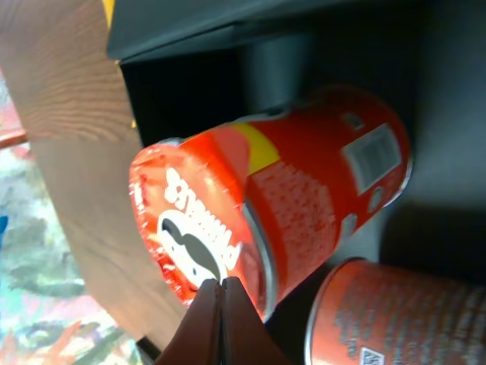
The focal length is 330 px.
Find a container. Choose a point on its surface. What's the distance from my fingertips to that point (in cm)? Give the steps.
Where the fingertips would meet: at (216, 301), depth ~ 9.5 cm
Container: at (256, 192), depth ~ 9.1 cm
Ahead = object depth - fingertip depth = 9.1 - 9.5 = -0.4 cm
Right of the fingertips ~ 1.1 cm
Down from the fingertips ~ -3.2 cm
Total distance = sqrt(ahead**2 + right**2 + down**2) = sqrt((-0.4)**2 + 1.1**2 + (-3.2)**2) = 3.4 cm
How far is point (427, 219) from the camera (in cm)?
14.8
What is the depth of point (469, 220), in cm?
13.6
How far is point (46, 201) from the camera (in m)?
1.032
